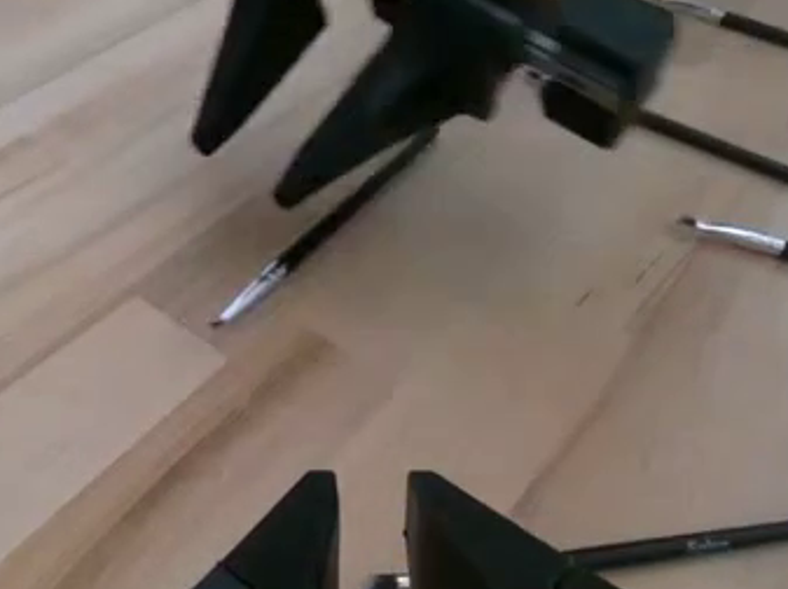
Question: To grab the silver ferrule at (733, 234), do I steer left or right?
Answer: right

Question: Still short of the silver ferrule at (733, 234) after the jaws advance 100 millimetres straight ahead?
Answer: yes

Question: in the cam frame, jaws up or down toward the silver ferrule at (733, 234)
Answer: up

